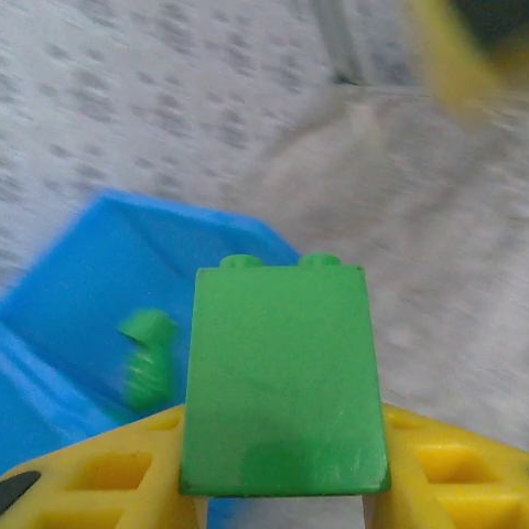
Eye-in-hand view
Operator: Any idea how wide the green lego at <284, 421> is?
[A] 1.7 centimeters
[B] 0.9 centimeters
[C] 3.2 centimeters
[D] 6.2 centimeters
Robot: [C]
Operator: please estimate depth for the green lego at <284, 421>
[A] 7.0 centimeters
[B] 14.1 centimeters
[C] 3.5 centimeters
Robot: [A]
